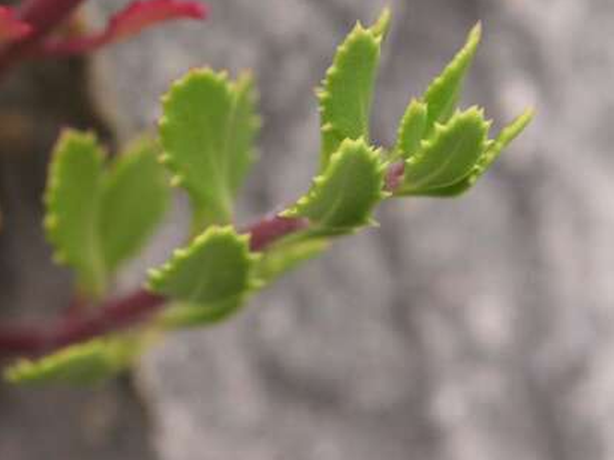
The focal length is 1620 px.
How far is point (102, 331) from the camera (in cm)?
18.2
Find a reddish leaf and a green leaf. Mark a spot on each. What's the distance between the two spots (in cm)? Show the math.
Reddish leaf: pixel (131, 23), depth ≈ 17.1 cm
Green leaf: pixel (77, 209), depth ≈ 17.5 cm
Difference across the image ≈ 2.1 cm
Depth difference = 17.5 - 17.1 = 0.4 cm
Straight-line distance = √(difference across the image² + depth difference²) = √(2.1² + 0.4²) = 2.1 cm
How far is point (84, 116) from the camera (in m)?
0.211
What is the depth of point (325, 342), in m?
0.223
